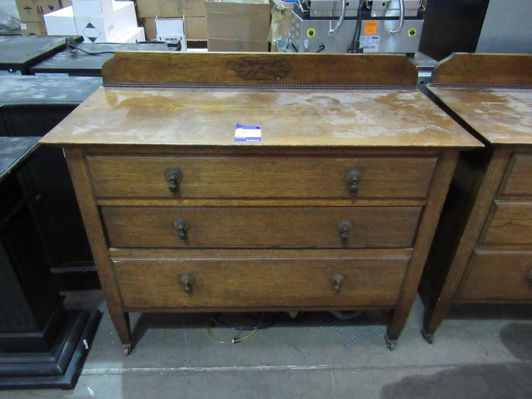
lens-to-top drawer located at <259, 177> distance	4.3 feet.
the three-drawer chest located at <258, 193> distance from the cardboard box located at <237, 45>	6.2 feet.
closer one (the three-drawer chest located at <258, 193>, the cardboard box located at <237, 45>)	The three-drawer chest.
farther object (pixel <489, 75> | pixel <385, 162>)	Pixel <489, 75>.
far object pixel <360, 251> vs pixel <237, 20>	Pixel <237, 20>.
pixel <237, 20> / the top drawer located at <259, 177> distance	6.2 feet.
